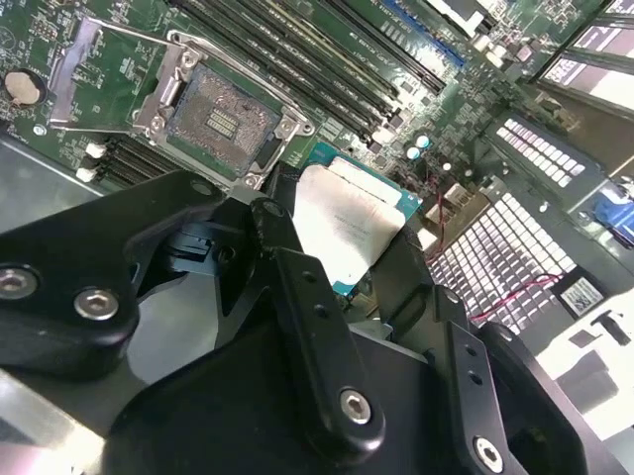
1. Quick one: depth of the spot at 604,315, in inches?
It's roughly 5.5 in from the lens.
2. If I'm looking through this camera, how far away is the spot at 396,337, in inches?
Approximately 4.9 in.
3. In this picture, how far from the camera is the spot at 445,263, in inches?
Depth: 10.1 in.
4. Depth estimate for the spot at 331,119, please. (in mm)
Roughly 255 mm.
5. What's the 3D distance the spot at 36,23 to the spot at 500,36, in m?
approx 0.273 m
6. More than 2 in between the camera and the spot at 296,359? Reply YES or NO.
YES
